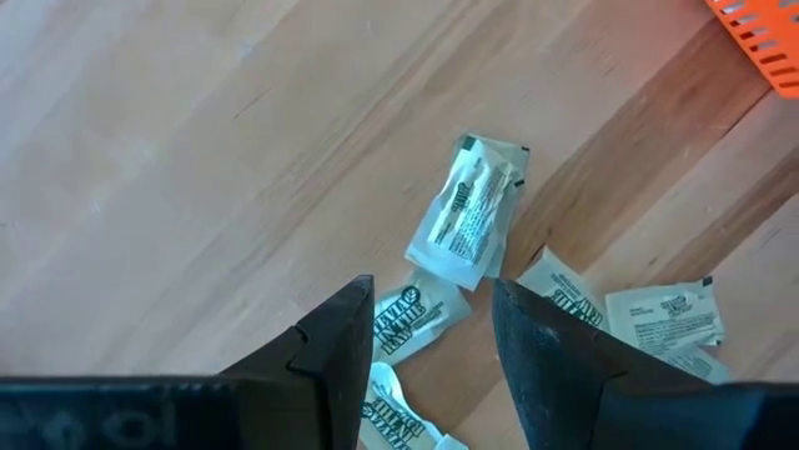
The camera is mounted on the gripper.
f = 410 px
Q: Sliding the sweetener packet at (664, 318) straight sideways in the image until it meets the small packet at (420, 308), which direction would it travel: left or right?
A: left
Q: Which word wrongly describes where the small packet at (420, 308) is relative to the sweetener packet at (664, 318), right or left?
A: right
Q: If the orange bin at (762, 20) had to be moved to sit on the centre marker, should it go left or right?
A: left
